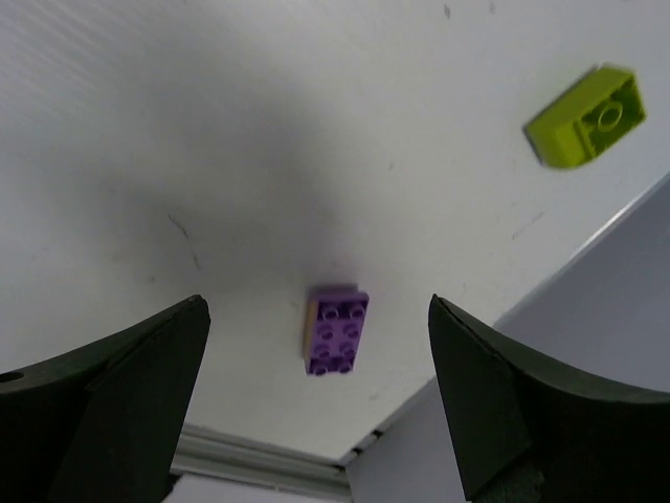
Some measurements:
If the purple lego at (336, 311) is tapped gently on its right side as the camera sees it, so it shifts a bit, are the green lego at (601, 107) and the purple lego at (336, 311) closer together or further apart afterwards? Format: JSON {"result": "further apart"}
If a scanner read the photo column by column starting from the right, which would it reach first: the purple lego at (336, 311) or the green lego at (601, 107)? Format: JSON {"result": "the green lego"}
If detections are sorted by top-left-origin y in ascending order, which comes first, the green lego at (601, 107) or the purple lego at (336, 311)? Format: JSON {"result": "the green lego"}
